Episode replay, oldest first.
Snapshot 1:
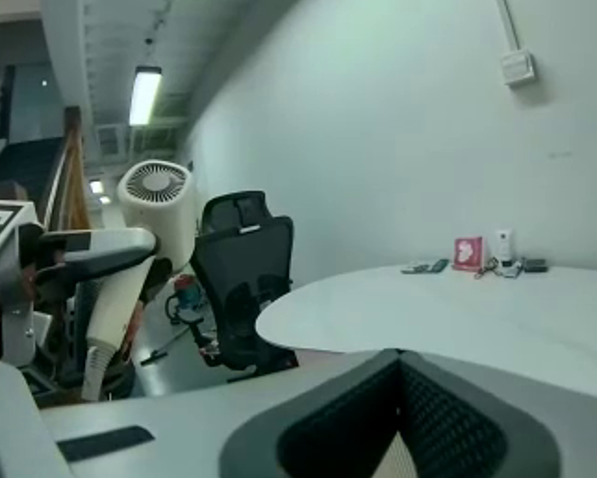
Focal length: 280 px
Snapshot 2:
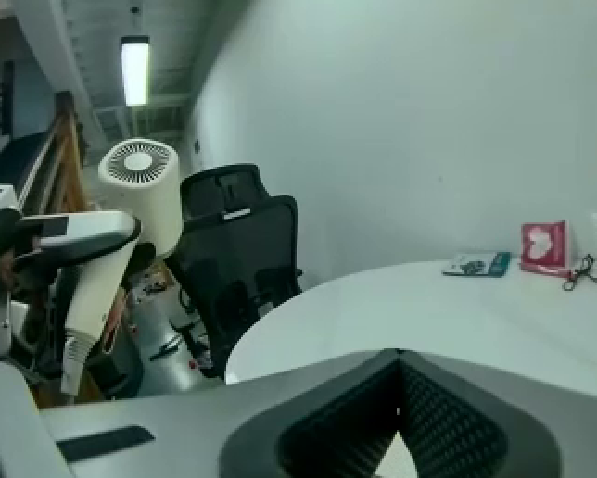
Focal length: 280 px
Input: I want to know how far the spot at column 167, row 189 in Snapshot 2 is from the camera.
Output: Approximately 9.8 inches.
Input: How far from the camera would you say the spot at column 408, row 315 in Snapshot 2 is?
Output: That's 19.2 inches.
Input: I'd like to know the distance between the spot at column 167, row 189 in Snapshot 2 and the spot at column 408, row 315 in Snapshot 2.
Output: Close to 17.2 inches.
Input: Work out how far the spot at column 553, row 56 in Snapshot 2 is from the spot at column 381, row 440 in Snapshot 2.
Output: About 25.7 inches apart.
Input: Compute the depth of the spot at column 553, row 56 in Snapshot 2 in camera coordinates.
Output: About 12.5 inches from the camera.
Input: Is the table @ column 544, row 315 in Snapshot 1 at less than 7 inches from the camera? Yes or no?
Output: No
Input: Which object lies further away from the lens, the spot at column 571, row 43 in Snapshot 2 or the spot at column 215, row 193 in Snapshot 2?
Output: The spot at column 215, row 193 in Snapshot 2, by depth.
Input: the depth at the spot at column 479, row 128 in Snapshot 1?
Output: 26.5 inches from the camera.
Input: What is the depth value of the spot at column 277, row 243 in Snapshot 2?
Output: Looks like 45.4 inches.
